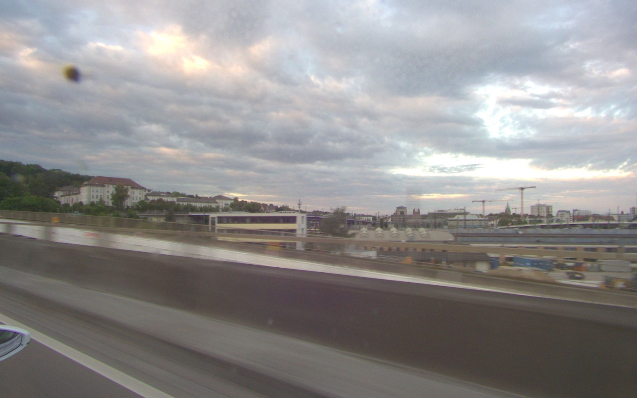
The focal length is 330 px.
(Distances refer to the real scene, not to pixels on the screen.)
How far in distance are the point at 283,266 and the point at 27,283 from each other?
7553mm

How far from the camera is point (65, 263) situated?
612 centimetres

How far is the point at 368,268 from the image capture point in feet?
50.5

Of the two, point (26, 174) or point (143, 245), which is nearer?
point (26, 174)

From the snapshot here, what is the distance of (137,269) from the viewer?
491 centimetres

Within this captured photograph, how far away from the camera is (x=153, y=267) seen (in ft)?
15.4

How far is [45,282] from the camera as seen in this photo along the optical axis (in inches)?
230

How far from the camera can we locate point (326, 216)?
6927 cm

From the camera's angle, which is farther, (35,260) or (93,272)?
(35,260)

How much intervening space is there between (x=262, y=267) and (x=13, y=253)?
7224 millimetres

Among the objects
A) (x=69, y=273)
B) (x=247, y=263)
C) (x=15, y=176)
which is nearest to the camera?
(x=69, y=273)

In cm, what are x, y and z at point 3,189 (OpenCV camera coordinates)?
(-935, -45, 967)

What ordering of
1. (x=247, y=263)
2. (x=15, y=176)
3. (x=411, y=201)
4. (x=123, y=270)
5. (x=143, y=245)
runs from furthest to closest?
(x=143, y=245)
(x=411, y=201)
(x=247, y=263)
(x=15, y=176)
(x=123, y=270)

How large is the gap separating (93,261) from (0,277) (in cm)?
235

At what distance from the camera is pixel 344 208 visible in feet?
220

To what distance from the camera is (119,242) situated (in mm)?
17650

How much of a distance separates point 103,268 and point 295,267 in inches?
283

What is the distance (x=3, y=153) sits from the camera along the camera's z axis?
9648 mm

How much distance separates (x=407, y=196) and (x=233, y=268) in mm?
8266

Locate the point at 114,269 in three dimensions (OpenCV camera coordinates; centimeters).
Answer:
(-328, 99, 522)

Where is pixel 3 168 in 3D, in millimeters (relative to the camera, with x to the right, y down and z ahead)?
(-9360, -1035, 9656)

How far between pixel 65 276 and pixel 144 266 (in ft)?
7.87

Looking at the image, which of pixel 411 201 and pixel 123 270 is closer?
pixel 123 270
